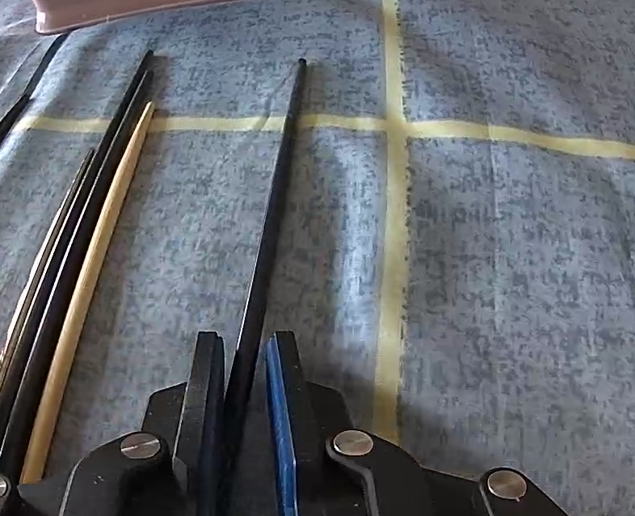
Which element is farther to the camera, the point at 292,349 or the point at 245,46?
the point at 245,46

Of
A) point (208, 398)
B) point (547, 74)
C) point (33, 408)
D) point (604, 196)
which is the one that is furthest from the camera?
point (547, 74)

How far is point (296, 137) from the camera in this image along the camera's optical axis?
16.7cm

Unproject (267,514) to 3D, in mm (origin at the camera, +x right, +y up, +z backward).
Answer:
(-10, -61, -107)

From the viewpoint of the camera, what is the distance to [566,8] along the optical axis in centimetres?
20.4

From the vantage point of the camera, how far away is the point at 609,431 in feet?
0.361

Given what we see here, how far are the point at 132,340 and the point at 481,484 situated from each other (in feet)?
0.328

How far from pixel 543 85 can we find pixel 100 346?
18.3 centimetres

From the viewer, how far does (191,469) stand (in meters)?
0.078

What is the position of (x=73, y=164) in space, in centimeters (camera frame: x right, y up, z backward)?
(-9.3, 3.5, -17.2)

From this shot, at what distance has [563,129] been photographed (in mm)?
162

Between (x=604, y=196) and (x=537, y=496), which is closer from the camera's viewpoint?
(x=537, y=496)

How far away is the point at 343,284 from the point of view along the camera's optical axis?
0.453ft

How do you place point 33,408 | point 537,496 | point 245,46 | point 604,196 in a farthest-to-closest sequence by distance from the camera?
point 245,46 > point 604,196 > point 33,408 > point 537,496

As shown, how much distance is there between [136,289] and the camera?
0.463ft

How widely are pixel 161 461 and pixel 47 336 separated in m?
0.080

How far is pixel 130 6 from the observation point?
8.89 inches

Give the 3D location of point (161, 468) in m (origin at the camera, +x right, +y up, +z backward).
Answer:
(-0.025, -0.036, -0.076)

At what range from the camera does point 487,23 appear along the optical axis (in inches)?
7.70

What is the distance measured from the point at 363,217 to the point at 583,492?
101 mm

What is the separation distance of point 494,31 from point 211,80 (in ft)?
0.409

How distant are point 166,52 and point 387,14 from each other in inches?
3.99

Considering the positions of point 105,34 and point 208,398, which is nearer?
point 208,398
